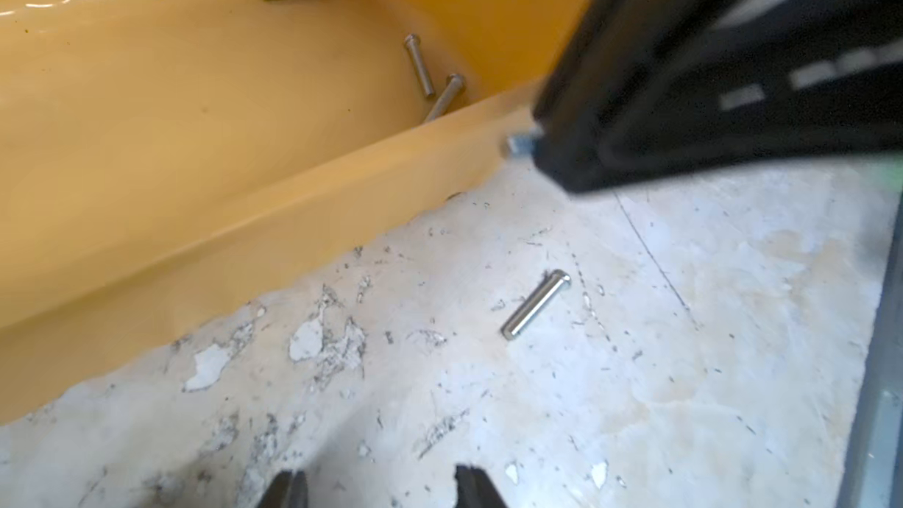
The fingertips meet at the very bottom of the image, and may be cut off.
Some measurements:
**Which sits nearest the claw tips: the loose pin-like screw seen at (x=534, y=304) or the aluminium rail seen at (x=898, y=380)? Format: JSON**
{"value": "loose pin-like screw"}

